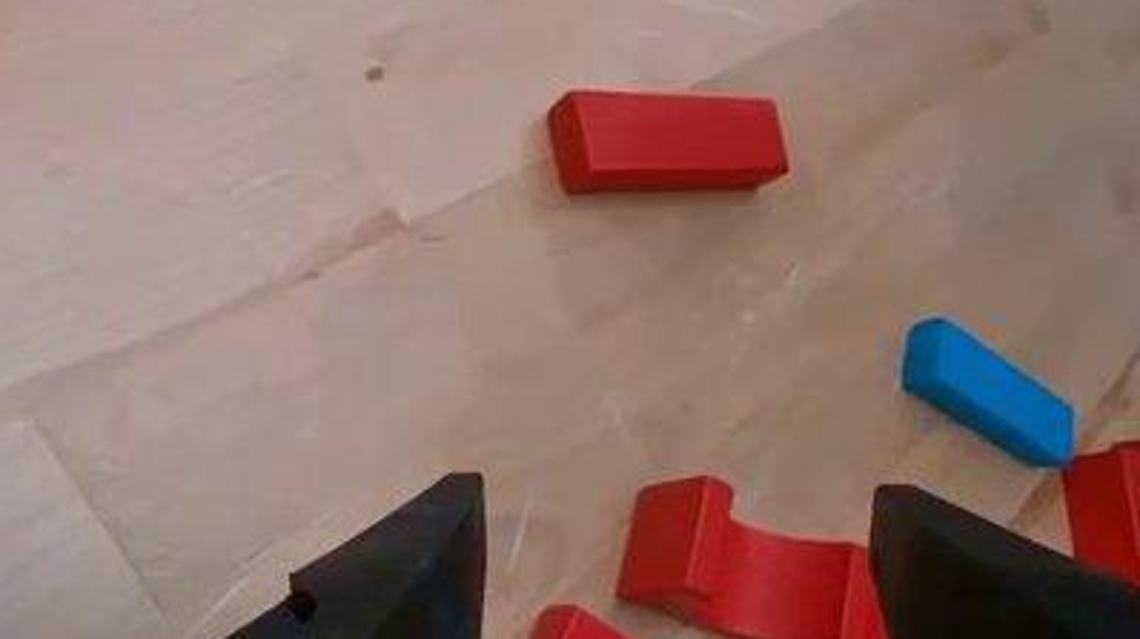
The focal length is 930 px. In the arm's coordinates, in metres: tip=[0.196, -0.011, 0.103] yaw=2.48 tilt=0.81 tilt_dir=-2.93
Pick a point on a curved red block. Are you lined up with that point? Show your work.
Curved red block: pixel (743, 574)
Spot straight below the gripper: (349, 563)
Offset right in the image: about 0.098 m
Offset up in the image: about -0.002 m
Image right, in the arm's axes = (cos(yaw), sin(yaw)) = (cos(2.48), sin(2.48)) = (-0.789, 0.614)
Image up, in the arm's axes = (-sin(yaw), cos(yaw)) = (-0.614, -0.789)
Move = offset right * image right + offset up * image up = 0.098 * (-0.789, 0.614) + (-0.002) * (-0.614, -0.789) = (-0.076, 0.062) m
Target = tip + move = (0.196, -0.011) + (-0.076, 0.062) = (0.120, 0.051) m
Length of the move = sqrt((-0.076)^2 + 0.062^2) = 0.098 m
Lined up (within 0.02 m)? 0.098 >= 0.02, so no
